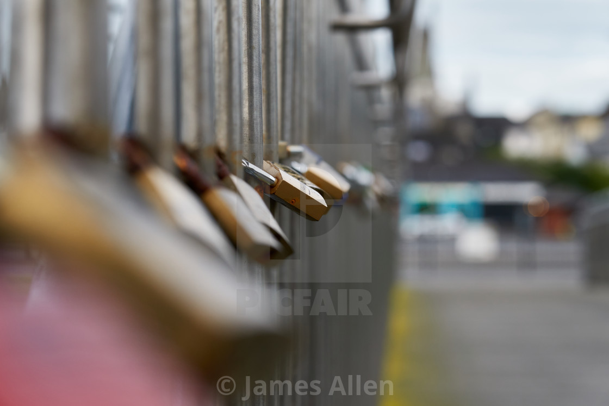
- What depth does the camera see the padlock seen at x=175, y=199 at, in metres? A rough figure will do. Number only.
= 0.44
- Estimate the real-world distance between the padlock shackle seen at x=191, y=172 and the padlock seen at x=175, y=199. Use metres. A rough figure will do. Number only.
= 0.07
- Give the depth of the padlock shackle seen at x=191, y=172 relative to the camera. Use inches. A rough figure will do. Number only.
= 20
